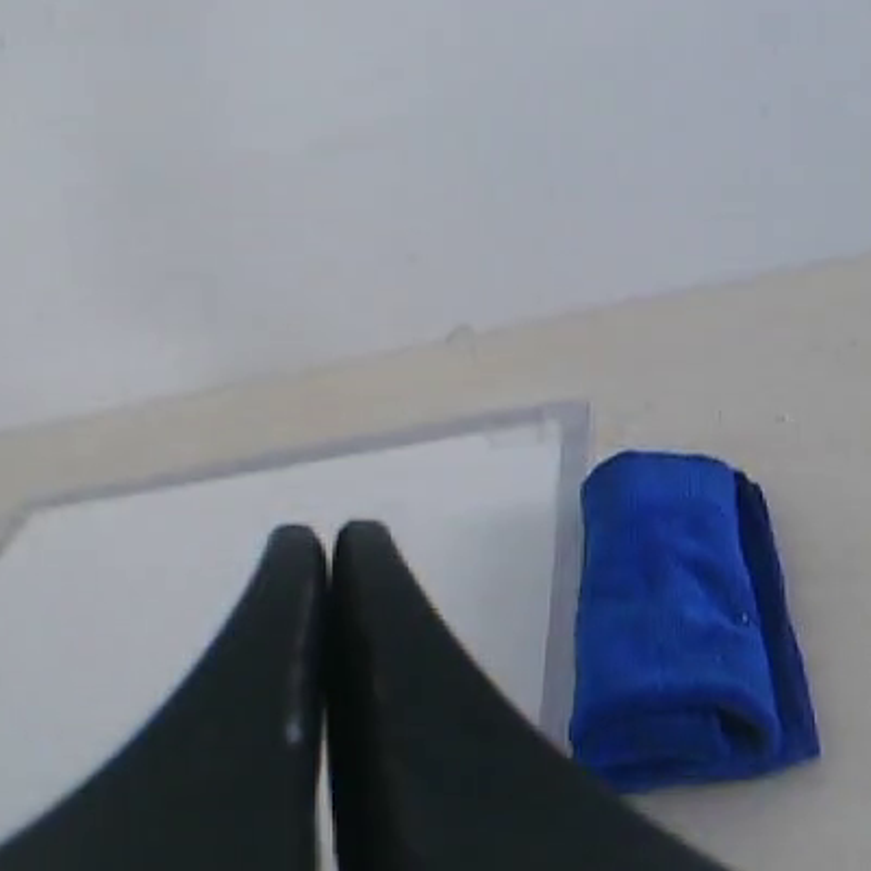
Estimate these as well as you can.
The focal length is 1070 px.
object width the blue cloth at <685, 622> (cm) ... 8.1
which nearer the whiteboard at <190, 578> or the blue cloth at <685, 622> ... blue cloth
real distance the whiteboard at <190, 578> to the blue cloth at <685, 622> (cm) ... 29.9
